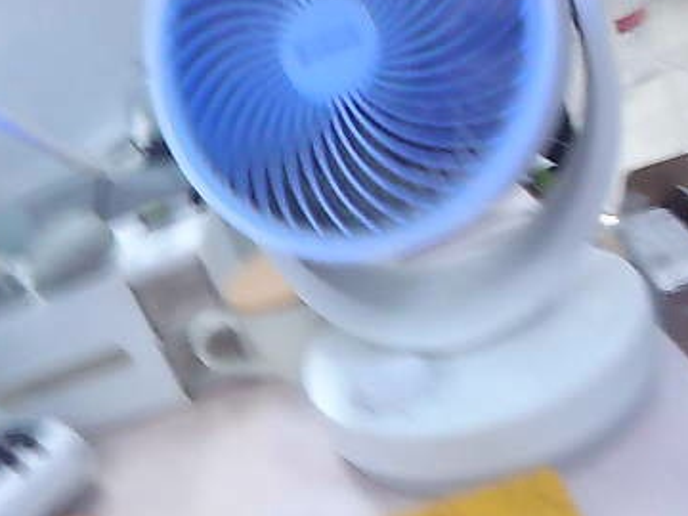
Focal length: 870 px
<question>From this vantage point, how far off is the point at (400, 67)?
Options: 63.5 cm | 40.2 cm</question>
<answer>40.2 cm</answer>
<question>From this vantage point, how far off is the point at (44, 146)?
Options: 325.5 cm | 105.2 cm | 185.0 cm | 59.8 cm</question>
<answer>59.8 cm</answer>
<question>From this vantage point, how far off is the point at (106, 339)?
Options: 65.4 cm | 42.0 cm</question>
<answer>65.4 cm</answer>
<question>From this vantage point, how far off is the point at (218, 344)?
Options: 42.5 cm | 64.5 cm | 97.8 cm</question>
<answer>64.5 cm</answer>
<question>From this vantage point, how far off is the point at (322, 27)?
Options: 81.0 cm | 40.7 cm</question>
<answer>40.7 cm</answer>
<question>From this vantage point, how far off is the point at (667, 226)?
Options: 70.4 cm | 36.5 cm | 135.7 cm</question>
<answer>135.7 cm</answer>
